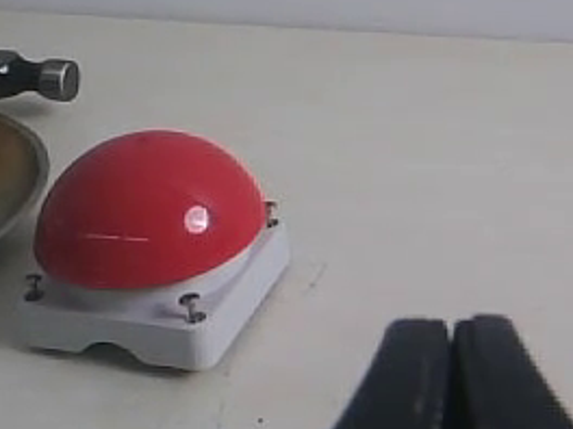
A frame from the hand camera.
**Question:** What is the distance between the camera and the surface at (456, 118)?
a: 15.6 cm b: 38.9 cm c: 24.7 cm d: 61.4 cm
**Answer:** d

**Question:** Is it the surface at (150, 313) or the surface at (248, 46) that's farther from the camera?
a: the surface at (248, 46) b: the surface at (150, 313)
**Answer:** a

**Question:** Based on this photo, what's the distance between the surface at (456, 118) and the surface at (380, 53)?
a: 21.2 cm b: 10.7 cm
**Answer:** b

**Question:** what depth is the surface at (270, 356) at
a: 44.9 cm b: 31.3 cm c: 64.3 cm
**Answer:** a

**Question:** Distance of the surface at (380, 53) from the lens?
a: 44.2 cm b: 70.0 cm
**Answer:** b

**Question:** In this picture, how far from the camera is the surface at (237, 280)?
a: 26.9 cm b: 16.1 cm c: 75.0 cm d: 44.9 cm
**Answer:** d

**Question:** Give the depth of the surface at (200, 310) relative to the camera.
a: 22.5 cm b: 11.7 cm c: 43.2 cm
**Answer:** c

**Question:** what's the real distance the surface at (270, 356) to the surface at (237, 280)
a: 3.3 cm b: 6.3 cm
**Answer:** a

